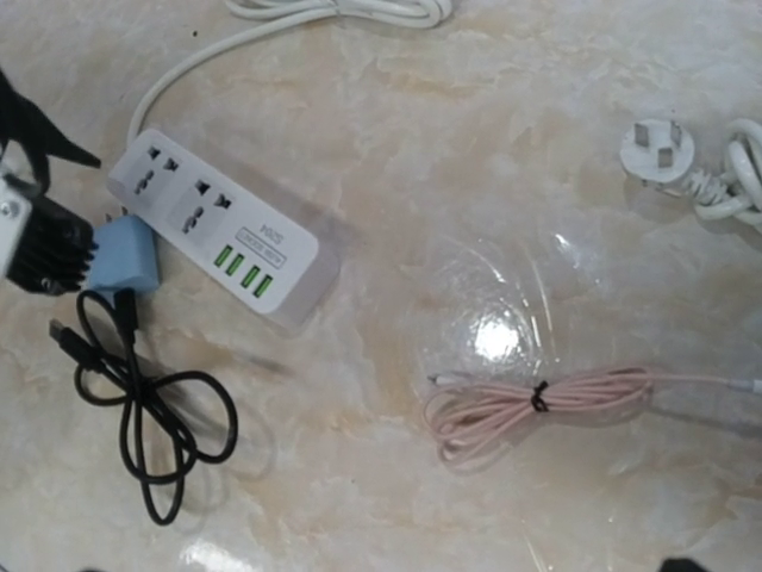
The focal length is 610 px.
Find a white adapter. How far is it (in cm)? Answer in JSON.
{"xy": [276, 267], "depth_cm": 30.6}
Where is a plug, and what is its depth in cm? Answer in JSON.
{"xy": [657, 154], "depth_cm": 25.9}
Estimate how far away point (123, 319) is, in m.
0.340
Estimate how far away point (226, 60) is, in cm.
40.5
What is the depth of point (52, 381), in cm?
36.4
